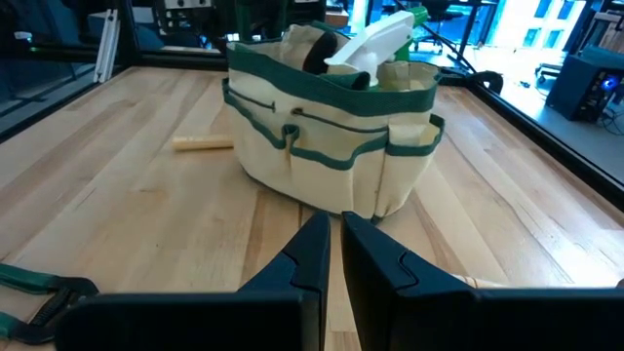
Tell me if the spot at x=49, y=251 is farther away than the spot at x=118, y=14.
no
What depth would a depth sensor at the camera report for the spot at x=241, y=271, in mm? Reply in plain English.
Approximately 247 mm.
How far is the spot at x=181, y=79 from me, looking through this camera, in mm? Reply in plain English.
612 mm.
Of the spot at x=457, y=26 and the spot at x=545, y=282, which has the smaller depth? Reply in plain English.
The spot at x=545, y=282, it seems.
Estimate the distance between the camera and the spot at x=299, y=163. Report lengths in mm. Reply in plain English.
That's 266 mm.
